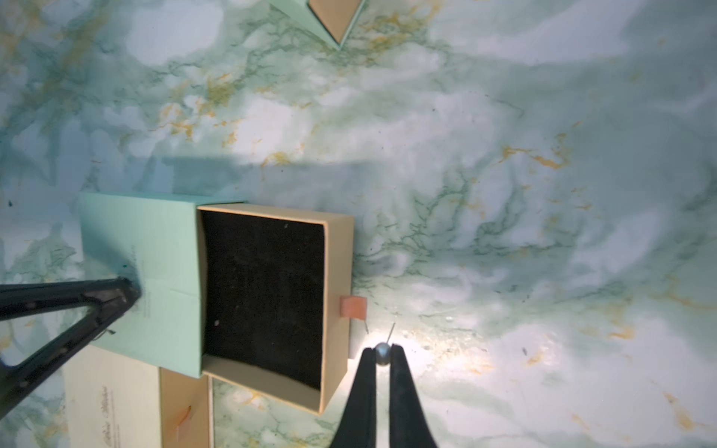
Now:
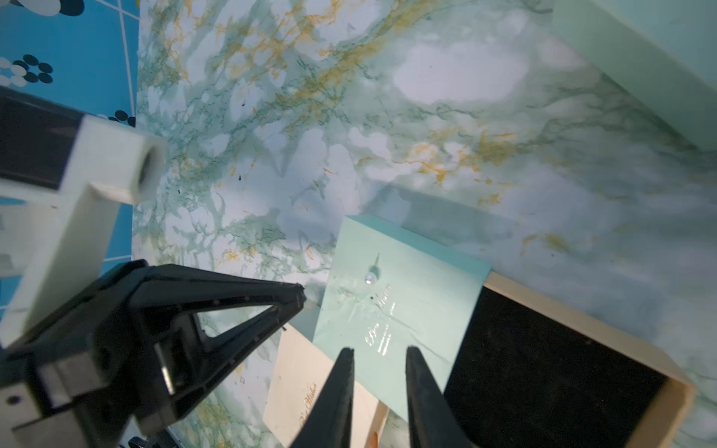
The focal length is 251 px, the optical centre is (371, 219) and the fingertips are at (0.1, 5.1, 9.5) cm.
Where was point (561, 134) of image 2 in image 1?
[259, 64]
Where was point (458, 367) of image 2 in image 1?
[221, 299]
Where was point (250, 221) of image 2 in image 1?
[35, 249]
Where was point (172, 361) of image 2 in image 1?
out of view
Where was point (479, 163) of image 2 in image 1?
[213, 109]
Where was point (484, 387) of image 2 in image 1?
[245, 308]
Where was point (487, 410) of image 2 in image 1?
[253, 328]
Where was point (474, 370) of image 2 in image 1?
[236, 296]
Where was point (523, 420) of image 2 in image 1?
[275, 321]
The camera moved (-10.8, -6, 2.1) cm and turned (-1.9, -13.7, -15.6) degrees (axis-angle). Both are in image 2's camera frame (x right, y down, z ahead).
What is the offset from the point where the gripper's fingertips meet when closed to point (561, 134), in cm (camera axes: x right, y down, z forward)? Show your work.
Match in image 1: (259, 64)
Lens distortion: small
Without the rotation = (259, 64) rotated by (1.9, 13.7, 15.6) degrees = (367, 45)
Disparity in x = 367 - 561 = -194 px
Pixels from centre = 367 - 371 = -4 px
Depth = (focal length * move right - pixels from centre * move ahead) / disparity = (251 * (-10.8) - (-4) * 2.1) / (-194) = (-2710.8 - (-8.4)) / (-194) = -2702.4 / (-194) = 13.9 cm
Right of the camera ≈ 10.5 cm
Down from the camera ≈ -4.4 cm
From the fingertips = (right, down, depth) - fingertips = (10.5, -4.4, 13.9) - (0.1, 5.1, 9.5) = (10.4, -9.5, 4.4) cm
Would closing now pinch that exact spot? no
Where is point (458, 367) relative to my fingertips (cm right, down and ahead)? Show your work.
Match in image 1: (221, 299)
Lens distortion: small
Without the rotation = (221, 299) rotated by (1.9, 13.7, 15.6) degrees = (281, 251)
Disparity in x = 281 - 458 = -177 px
Pixels from centre = 281 - 371 = -90 px
Depth = (focal length * move right - pixels from centre * move ahead) / disparity = (251 * (-10.8) - (-90) * 2.1) / (-177) = (-2710.8 - (-189)) / (-177) = -2521.8 / (-177) = 14.2 cm
Right of the camera ≈ 4.8 cm
Down from the camera ≈ 7.8 cm
From the fingertips = (right, down, depth) - fingertips = (4.8, 7.8, 14.2) - (0.1, 5.1, 9.5) = (4.7, 2.7, 4.7) cm
Would closing now pinch that exact spot? no
